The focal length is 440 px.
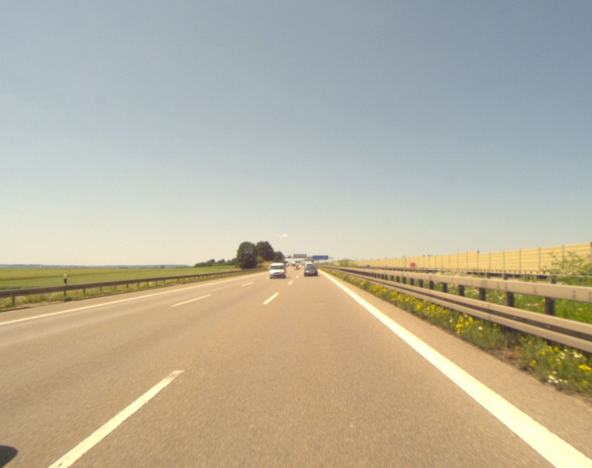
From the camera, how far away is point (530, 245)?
55619 mm

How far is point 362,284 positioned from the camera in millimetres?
25644

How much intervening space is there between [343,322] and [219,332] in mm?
3418

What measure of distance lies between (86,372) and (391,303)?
11.2 meters

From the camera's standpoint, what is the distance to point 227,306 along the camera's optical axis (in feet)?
59.4

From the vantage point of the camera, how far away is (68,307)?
20.4 meters

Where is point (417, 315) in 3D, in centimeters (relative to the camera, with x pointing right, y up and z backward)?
(320, -215, -1125)

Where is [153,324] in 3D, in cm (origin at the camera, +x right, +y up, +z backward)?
(-424, -274, -1317)

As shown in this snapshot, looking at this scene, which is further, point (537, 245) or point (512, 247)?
point (512, 247)

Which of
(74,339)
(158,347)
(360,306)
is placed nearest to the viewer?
(158,347)

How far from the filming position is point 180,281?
43.7m

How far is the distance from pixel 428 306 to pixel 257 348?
4999 millimetres

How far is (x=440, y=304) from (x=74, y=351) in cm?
829

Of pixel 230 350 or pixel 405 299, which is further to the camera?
pixel 405 299

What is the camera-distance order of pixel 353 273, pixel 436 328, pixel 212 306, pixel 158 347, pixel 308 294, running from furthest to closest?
pixel 353 273, pixel 308 294, pixel 212 306, pixel 436 328, pixel 158 347

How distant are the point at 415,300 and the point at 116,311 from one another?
11.7 m

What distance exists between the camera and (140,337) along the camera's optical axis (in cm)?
1073

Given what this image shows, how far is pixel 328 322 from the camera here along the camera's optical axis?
39.9ft

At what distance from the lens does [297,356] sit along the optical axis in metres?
7.80

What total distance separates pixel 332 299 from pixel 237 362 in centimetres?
1211

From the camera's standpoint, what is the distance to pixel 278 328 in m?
11.3

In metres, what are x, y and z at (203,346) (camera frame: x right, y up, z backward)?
(-1.94, -2.39, -9.21)
